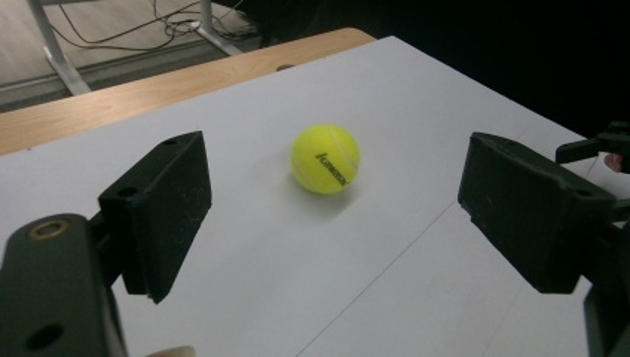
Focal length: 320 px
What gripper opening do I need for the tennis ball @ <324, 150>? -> 2.4 inches
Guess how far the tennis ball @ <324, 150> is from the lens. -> 11.0 inches
